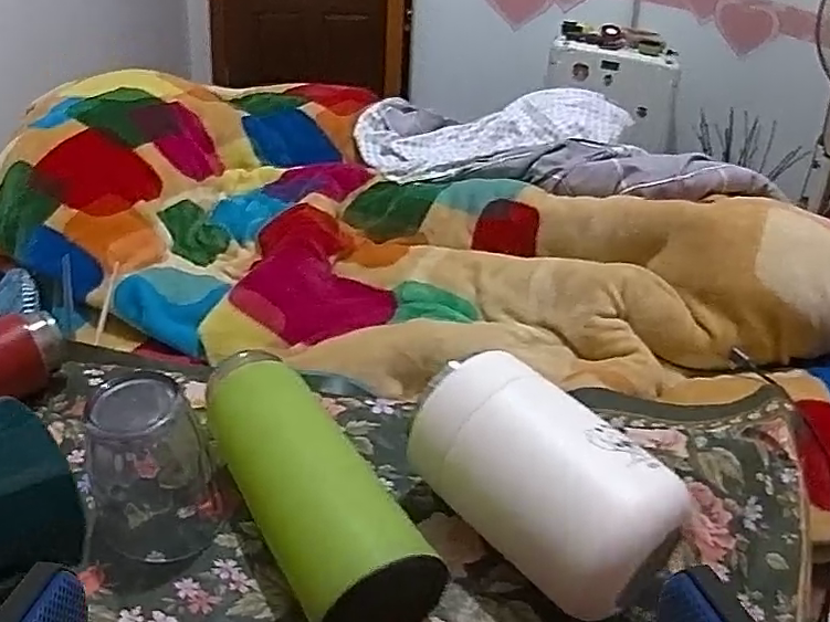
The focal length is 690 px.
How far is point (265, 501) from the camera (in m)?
0.322
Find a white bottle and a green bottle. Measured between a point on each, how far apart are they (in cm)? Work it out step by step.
White bottle: pixel (586, 512), depth: about 27.6 cm
Green bottle: pixel (359, 567), depth: about 27.0 cm
Difference across the image: about 9.8 cm
Depth difference = 27.6 - 27.0 = 0.6 cm
Total distance = sqrt(difference across the image^2 + depth difference^2) = sqrt(9.8^2 + 0.6^2) = 9.8 cm
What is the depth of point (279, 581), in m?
0.335
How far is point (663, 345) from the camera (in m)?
0.629
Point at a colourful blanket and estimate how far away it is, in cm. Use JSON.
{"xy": [230, 222], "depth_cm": 87.6}
